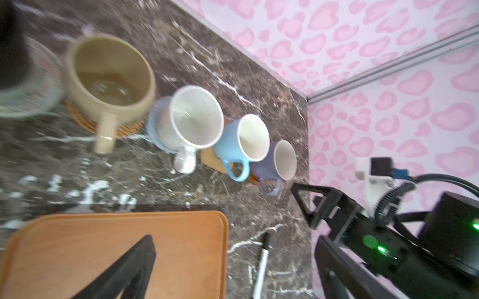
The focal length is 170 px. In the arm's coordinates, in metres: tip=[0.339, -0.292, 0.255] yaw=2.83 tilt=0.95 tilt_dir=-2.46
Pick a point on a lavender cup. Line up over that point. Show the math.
Lavender cup: pixel (277, 167)
Spot straight below the gripper: (143, 217)
Gap right in the picture ~ 0.260 m
Gap up in the picture ~ 0.094 m
Picture right, in the arm's axes = (cos(yaw), sin(yaw)) = (cos(2.83), sin(2.83)) = (-0.952, 0.307)
Picture up, in the arm's axes = (-sin(yaw), cos(yaw)) = (-0.307, -0.952)
Move = gap right * picture right + gap up * picture up = 0.260 * (-0.952, 0.307) + 0.094 * (-0.307, -0.952) = (-0.276, -0.010) m
Goal = tip + move = (0.339, -0.292) + (-0.276, -0.010) = (0.063, -0.302) m
Length of the move = sqrt((-0.276)**2 + (-0.010)**2) = 0.276 m
Lined up already (within 0.02 m)? 0.276 >= 0.02, so no
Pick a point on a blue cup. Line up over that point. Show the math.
Blue cup: pixel (248, 145)
Spot straight below the gripper: (143, 217)
Gap right in the picture ~ 0.184 m
Gap up in the picture ~ 0.134 m
Picture right, in the arm's axes = (cos(yaw), sin(yaw)) = (cos(2.83), sin(2.83)) = (-0.952, 0.307)
Picture up, in the arm's axes = (-sin(yaw), cos(yaw)) = (-0.307, -0.952)
Move = gap right * picture right + gap up * picture up = 0.184 * (-0.952, 0.307) + 0.134 * (-0.307, -0.952) = (-0.216, -0.071) m
Goal = tip + move = (0.339, -0.292) + (-0.216, -0.071) = (0.123, -0.363) m
Length of the move = sqrt((-0.216)**2 + (-0.071)**2) = 0.227 m
Lined up already (within 0.02 m)? 0.227 >= 0.02, so no
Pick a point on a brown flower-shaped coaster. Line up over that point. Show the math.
Brown flower-shaped coaster: pixel (88, 125)
Spot straight below the gripper: (143, 217)
Gap right in the picture ~ -0.092 m
Gap up in the picture ~ 0.125 m
Picture right, in the arm's axes = (cos(yaw), sin(yaw)) = (cos(2.83), sin(2.83)) = (-0.952, 0.307)
Picture up, in the arm's axes = (-sin(yaw), cos(yaw)) = (-0.307, -0.952)
Move = gap right * picture right + gap up * picture up = -0.092 * (-0.952, 0.307) + 0.125 * (-0.307, -0.952) = (0.049, -0.147) m
Goal = tip + move = (0.339, -0.292) + (0.049, -0.147) = (0.388, -0.439) m
Length of the move = sqrt(0.049**2 + (-0.147)**2) = 0.155 m
Lined up already (within 0.02 m)? 0.155 >= 0.02, so no
